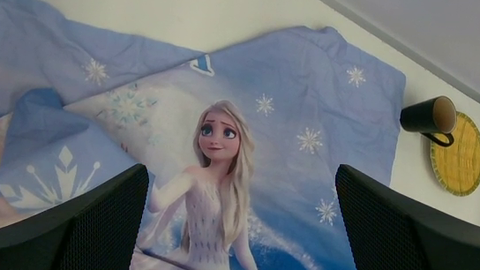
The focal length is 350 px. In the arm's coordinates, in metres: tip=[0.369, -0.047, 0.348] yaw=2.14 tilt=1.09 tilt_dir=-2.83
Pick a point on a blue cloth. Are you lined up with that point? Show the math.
Blue cloth: at (23, 47)
Going straight down, the gripper lands at: (129, 178)
Error right in the picture ≈ -0.128 m
Error up in the picture ≈ 0.151 m
Picture right, in the arm's axes = (cos(yaw), sin(yaw)) = (cos(2.14), sin(2.14)) = (-0.539, 0.842)
Picture up, in the arm's axes = (-sin(yaw), cos(yaw)) = (-0.842, -0.539)
Move = error right × picture right + error up × picture up = -0.128 × (-0.539, 0.842) + 0.151 × (-0.842, -0.539) = (-0.058, -0.189) m
Target = tip + move = (0.369, -0.047) + (-0.058, -0.189) = (0.311, -0.236) m
Length of the move = √((-0.058)² + (-0.189)²) = 0.198 m
Lined up (within 0.02 m)? 0.198 ≥ 0.02, so no
